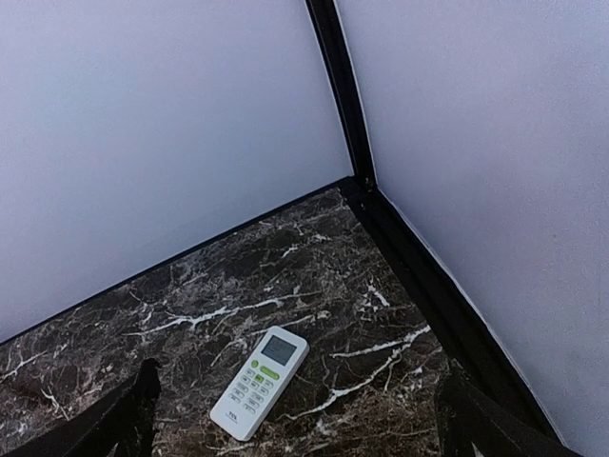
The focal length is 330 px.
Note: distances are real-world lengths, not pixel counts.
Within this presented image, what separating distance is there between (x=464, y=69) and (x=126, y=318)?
1.888 ft

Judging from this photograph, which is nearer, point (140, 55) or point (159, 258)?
point (140, 55)

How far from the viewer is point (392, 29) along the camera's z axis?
282mm

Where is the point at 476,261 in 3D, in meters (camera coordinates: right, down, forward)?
(0.205, 0.037, 0.331)

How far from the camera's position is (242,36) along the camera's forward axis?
1.289ft

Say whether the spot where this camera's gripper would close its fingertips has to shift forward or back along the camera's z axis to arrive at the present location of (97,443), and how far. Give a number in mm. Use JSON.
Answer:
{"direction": "back", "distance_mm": 36}

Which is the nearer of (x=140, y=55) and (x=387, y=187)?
(x=140, y=55)

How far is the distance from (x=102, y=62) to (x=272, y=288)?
0.398m

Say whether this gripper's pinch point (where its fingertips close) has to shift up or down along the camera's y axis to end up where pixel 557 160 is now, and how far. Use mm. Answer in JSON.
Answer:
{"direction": "up", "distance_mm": 96}

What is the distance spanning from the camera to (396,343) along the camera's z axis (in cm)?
33.6

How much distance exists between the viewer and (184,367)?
39.3cm

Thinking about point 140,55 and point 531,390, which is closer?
point 531,390

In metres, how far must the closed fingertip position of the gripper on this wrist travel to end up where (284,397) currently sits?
0.273

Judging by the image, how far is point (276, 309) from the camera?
0.417m

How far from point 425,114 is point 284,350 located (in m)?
0.303

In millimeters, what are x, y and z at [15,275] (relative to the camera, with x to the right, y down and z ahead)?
(-577, 96, 496)

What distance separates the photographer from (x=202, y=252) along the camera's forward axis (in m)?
0.540

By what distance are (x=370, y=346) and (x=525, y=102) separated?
286 mm

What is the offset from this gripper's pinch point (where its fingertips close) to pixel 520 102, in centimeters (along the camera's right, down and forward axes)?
(15.1, -13.7, 7.8)

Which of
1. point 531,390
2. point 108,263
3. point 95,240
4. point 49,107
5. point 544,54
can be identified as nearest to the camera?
point 544,54

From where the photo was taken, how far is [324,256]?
1.493ft

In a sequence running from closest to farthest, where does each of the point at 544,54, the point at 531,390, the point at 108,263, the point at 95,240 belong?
the point at 544,54, the point at 531,390, the point at 95,240, the point at 108,263

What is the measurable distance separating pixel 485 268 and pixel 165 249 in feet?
1.700

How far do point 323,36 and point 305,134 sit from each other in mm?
164

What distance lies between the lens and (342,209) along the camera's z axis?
50.8 cm

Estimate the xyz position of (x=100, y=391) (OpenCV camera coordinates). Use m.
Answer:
(-0.299, 0.250, 0.396)

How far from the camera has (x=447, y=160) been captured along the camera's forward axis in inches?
12.16
